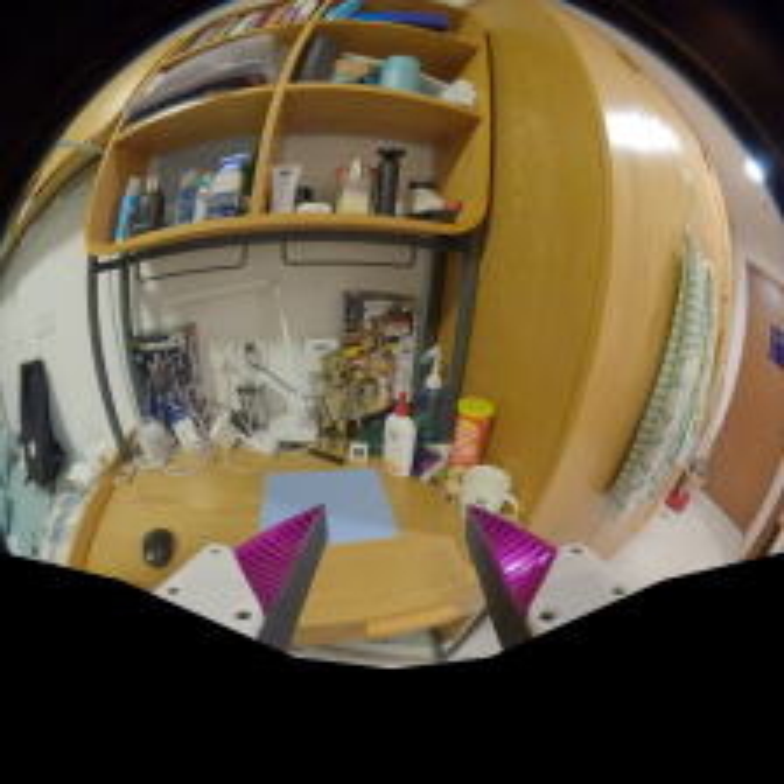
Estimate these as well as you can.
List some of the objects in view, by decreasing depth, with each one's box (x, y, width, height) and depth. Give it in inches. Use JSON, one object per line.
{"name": "clear spray bottle", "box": [416, 346, 28, 98], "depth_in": 29.6}
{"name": "white glue bottle", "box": [382, 392, 34, 84], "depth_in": 25.0}
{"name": "blue square mat", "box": [262, 469, 137, 73], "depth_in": 23.2}
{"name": "red chip canister", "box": [444, 399, 50, 98], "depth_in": 21.6}
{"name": "white mug", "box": [458, 466, 64, 52], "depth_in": 21.1}
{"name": "white tube", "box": [273, 164, 28, 50], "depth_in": 17.2}

